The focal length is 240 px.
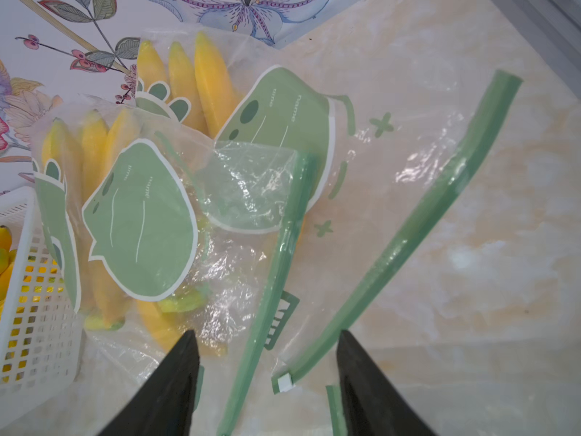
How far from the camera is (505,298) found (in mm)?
196

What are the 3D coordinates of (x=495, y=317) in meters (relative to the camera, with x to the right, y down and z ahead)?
(0.149, 0.067, 0.196)

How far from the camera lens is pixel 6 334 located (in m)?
0.23

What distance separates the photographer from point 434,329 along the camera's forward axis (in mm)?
205

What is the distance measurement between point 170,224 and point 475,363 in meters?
0.23

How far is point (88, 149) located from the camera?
0.21 m

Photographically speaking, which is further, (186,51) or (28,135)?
(28,135)

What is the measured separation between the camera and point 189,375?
0.09 meters

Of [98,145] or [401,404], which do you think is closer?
[401,404]

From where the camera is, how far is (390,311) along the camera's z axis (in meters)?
0.22

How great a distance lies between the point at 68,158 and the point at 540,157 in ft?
1.32

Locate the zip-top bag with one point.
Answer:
[243, 189]

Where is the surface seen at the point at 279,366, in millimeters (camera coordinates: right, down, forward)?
(-12, 130, 236)

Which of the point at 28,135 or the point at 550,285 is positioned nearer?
the point at 550,285

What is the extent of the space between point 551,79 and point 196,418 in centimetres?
43.4

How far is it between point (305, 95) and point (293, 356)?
0.21 metres

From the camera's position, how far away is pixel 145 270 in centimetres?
16.7

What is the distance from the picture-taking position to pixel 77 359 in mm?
320
